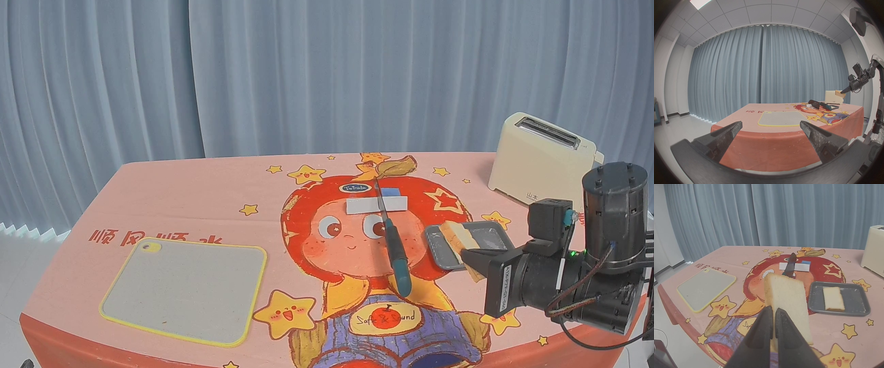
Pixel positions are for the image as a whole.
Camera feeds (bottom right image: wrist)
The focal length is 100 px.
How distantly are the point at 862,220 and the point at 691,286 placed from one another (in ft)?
4.344

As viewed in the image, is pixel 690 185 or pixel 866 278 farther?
pixel 690 185

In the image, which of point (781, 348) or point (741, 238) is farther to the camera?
point (741, 238)

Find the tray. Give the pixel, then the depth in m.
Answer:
(857,302), 0.210 m

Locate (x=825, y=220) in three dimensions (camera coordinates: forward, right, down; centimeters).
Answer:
(78.0, 52.7, -49.9)

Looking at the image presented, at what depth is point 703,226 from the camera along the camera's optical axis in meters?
1.543

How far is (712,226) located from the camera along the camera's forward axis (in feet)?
4.716

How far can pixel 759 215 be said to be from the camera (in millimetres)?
994

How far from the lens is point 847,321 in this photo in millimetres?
190

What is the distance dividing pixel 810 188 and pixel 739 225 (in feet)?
3.073

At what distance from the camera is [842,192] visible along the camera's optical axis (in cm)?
57.0

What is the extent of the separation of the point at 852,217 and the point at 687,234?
307.4 centimetres

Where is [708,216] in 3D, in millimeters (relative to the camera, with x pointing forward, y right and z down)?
(1353, -993, -920)

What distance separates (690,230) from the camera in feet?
5.898

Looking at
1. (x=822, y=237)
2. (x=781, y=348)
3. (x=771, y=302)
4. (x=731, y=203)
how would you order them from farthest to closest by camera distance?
(x=731, y=203)
(x=822, y=237)
(x=771, y=302)
(x=781, y=348)

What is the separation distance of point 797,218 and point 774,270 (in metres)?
0.762

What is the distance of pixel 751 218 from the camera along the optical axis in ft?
3.473

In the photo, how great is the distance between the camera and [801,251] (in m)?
0.507
